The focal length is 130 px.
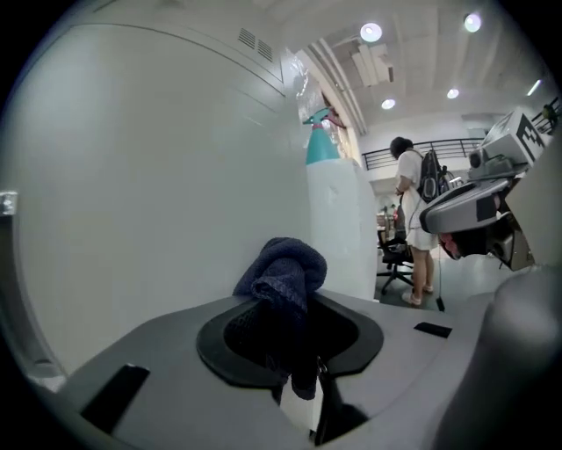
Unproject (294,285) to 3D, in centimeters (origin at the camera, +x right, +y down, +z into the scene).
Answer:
(0.8, 4.1, 8.6)

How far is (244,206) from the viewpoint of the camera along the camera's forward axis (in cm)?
9.7

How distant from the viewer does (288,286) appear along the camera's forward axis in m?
0.083

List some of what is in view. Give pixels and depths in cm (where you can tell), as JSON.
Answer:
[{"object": "dark railed mezzanine", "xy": [386, 156], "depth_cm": 405.9}, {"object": "backpack-wearing person", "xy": [413, 202]}, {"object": "black swivel office chair", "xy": [392, 257], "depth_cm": 117.1}, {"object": "nubby navy cloth", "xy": [283, 274], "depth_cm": 9.1}, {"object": "smooth grey locker door", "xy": [149, 202]}]

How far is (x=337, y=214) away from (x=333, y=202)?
0.059 ft

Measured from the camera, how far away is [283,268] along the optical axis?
94mm

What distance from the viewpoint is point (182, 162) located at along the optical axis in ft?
0.207

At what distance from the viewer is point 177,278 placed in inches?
2.36

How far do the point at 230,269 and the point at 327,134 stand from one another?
35.8 cm

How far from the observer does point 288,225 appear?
0.444ft

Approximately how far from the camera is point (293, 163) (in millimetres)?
147

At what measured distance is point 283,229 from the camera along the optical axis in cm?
12.9

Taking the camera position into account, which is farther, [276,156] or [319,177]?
[319,177]

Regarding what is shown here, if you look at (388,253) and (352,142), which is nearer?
(388,253)

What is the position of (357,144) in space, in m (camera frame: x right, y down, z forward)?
(2.991, -3.233, 4.460)

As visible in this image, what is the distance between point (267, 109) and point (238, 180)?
9.7cm

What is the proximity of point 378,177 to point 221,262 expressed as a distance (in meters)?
6.190

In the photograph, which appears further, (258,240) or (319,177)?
(319,177)
